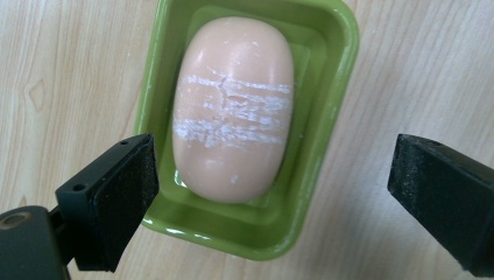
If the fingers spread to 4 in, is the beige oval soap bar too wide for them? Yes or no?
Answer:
no
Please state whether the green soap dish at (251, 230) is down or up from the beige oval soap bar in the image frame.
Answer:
down
